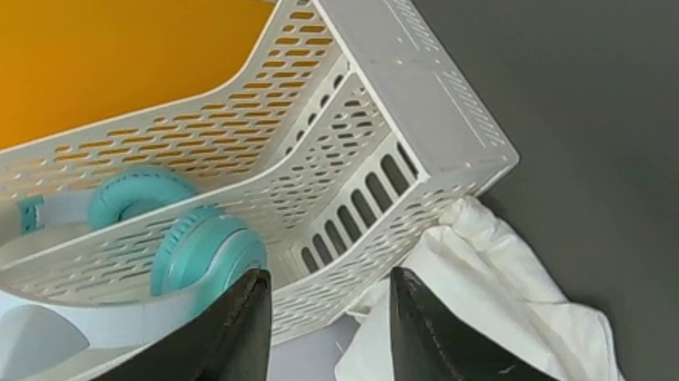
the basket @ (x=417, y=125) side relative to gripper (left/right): right
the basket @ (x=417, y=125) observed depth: 13.6 in
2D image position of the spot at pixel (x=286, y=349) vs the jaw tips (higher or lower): lower
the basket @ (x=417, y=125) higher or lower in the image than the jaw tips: higher
